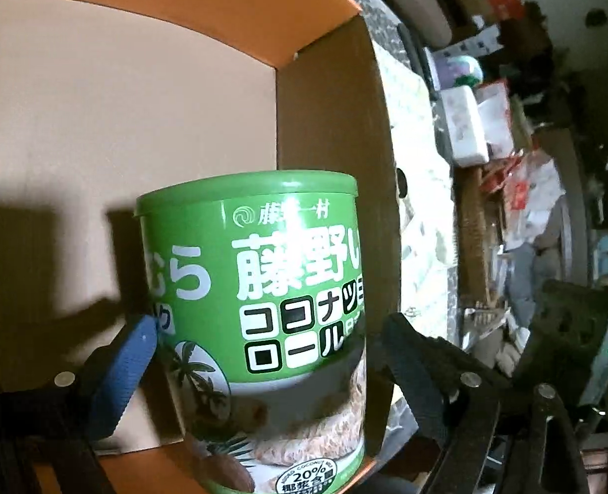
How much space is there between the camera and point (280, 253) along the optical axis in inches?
3.72

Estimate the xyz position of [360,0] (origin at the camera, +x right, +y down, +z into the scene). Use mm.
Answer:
(112, -416, 391)

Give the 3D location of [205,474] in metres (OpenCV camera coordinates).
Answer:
(-0.040, 0.103, 0.103)

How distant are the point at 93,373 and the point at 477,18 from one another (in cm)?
234.7

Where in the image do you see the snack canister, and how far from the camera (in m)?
[271, 334], 0.095 m

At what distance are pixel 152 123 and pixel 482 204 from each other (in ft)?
2.165

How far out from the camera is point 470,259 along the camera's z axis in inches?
22.37

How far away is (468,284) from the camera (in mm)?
597

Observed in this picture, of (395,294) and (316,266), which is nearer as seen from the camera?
(316,266)

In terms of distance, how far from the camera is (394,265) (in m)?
0.162

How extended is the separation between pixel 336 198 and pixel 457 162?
61.3 centimetres

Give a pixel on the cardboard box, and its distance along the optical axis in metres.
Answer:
(73, 111), 0.113 metres

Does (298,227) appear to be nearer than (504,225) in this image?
Yes

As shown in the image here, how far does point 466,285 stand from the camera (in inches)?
23.76

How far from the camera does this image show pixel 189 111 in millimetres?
166

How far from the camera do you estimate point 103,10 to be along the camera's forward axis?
0.113m

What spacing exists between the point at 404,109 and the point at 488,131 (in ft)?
0.916

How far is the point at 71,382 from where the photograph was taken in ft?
0.201

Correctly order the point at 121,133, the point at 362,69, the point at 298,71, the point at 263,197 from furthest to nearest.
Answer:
the point at 298,71 → the point at 362,69 → the point at 121,133 → the point at 263,197
